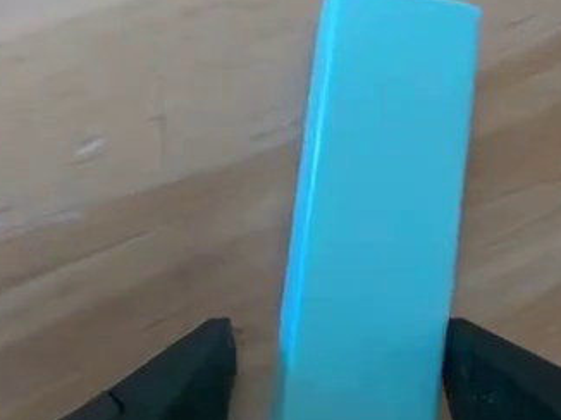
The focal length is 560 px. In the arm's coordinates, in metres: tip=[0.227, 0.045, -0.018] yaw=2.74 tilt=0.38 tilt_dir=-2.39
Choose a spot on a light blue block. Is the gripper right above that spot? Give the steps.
Light blue block: pixel (393, 73)
Going straight down, the gripper lands at: (342, 339)
Gap right in the image ≈ 0.007 m
Gap up in the image ≈ 0.050 m
Image right, in the arm's axes = (cos(yaw), sin(yaw)) = (cos(2.74), sin(2.74)) = (-0.920, 0.391)
Image up, in the arm's axes = (-sin(yaw), cos(yaw)) = (-0.391, -0.920)
Move = gap right × image right + gap up × image up = 0.007 × (-0.920, 0.391) + 0.050 × (-0.391, -0.920) = (-0.026, -0.043) m
Goal = tip + move = (0.227, 0.045) + (-0.026, -0.043) = (0.201, 0.002) m
Distance to move = √((-0.026)² + (-0.043)²) = 0.050 m
Lined up (within 0.02 m)? 0.050 ≥ 0.02, so no
